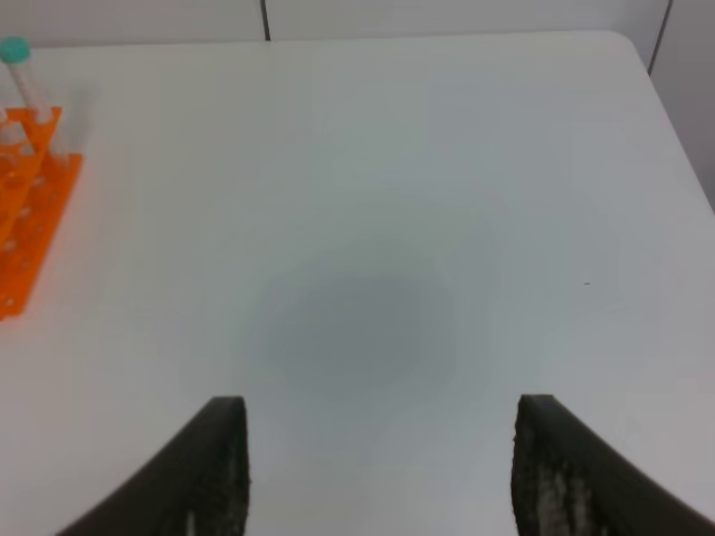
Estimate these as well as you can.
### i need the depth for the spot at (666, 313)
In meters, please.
0.452 meters.

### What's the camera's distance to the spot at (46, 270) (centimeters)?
48.3 centimeters.

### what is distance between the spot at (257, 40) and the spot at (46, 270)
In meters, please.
0.328 meters.

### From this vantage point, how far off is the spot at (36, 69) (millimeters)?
649 millimeters.

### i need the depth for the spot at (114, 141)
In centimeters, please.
57.8 centimeters.

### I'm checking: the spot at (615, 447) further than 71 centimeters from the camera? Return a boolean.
False

